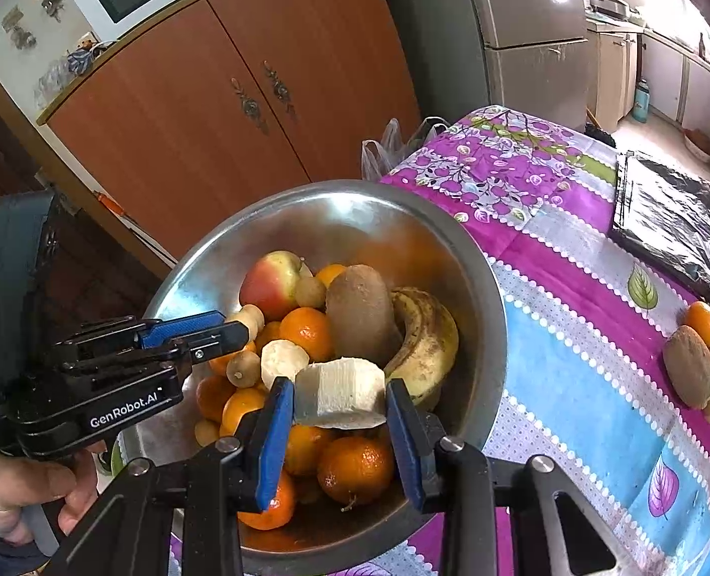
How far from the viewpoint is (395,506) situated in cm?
11.3

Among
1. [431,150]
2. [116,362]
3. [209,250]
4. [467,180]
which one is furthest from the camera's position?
[431,150]

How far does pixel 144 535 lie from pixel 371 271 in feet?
0.595

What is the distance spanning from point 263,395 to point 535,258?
25.0 centimetres

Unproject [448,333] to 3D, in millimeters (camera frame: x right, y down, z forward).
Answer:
(53, 25, 167)

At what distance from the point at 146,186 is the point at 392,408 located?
0.700m

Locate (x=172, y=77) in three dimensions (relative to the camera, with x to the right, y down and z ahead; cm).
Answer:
(-35.9, -43.8, 43.3)

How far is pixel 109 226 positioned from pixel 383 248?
3.407 feet

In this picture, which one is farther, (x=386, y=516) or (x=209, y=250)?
(x=209, y=250)

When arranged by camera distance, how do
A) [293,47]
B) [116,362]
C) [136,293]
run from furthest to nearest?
[136,293], [293,47], [116,362]

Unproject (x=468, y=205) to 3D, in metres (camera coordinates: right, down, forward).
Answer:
(0.118, -0.087, 0.300)

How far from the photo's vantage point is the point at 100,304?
99.1 cm

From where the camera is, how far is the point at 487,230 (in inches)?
10.81

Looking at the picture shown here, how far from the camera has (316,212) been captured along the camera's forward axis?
0.263m

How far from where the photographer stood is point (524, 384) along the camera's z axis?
7.43 inches

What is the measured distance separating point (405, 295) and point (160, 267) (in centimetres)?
110.7

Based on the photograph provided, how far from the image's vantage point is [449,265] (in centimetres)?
18.4

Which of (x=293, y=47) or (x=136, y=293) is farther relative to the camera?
(x=136, y=293)

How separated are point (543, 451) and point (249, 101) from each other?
752 millimetres

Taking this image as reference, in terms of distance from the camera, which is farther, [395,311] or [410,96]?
[410,96]

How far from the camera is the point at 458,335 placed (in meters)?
0.168

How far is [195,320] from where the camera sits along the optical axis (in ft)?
0.594

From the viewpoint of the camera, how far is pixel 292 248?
11.08 inches
